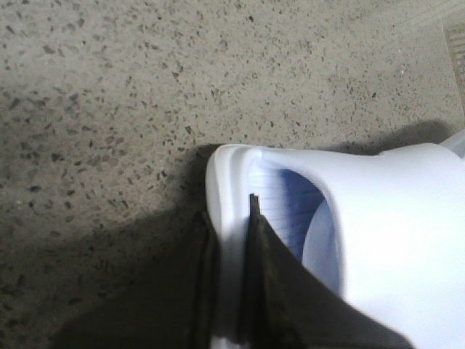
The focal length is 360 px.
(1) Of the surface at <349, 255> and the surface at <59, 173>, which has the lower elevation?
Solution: The surface at <59, 173>
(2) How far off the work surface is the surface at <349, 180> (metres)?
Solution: 0.028 m
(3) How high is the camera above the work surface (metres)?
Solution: 0.114 m
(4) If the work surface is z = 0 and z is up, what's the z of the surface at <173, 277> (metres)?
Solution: 0.041 m
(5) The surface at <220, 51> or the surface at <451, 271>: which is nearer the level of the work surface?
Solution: The surface at <220, 51>
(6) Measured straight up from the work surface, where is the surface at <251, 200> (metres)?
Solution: 0.018 m
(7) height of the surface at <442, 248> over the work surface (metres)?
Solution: 0.043 m
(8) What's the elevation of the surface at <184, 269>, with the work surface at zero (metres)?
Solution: 0.039 m
